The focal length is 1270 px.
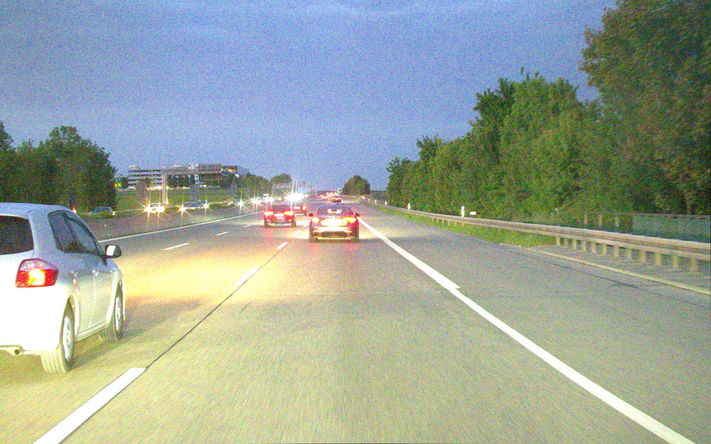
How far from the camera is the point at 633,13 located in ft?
135

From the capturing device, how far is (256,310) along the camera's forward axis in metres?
17.7

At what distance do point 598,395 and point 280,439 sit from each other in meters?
2.93

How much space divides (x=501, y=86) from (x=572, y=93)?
539 inches

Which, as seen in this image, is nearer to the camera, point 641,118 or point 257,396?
point 257,396

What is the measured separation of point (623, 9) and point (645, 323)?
2660 centimetres

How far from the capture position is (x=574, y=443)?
26.4 ft

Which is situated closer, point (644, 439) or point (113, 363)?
point (644, 439)

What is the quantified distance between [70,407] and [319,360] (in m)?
3.35

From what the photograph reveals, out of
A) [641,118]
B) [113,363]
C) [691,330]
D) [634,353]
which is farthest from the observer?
[641,118]

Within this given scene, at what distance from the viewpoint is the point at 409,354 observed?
41.5ft

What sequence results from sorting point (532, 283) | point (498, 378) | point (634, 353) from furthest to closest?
point (532, 283) > point (634, 353) > point (498, 378)

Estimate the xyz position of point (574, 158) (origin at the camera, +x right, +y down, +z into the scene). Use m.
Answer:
(9.75, -2.61, 55.99)

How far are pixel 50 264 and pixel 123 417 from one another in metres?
1.99

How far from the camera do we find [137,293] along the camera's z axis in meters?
20.6

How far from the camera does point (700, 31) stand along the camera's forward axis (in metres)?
38.8

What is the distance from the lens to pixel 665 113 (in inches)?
1528

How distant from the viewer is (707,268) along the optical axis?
78.0 feet

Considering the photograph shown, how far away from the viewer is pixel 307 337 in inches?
563

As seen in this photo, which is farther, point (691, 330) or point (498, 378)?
point (691, 330)

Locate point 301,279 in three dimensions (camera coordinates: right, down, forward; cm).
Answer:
(-101, 119, 2456)

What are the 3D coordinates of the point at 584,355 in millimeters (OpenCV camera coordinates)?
(2287, 1359, 12562)

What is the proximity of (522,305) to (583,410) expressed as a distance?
9.33m
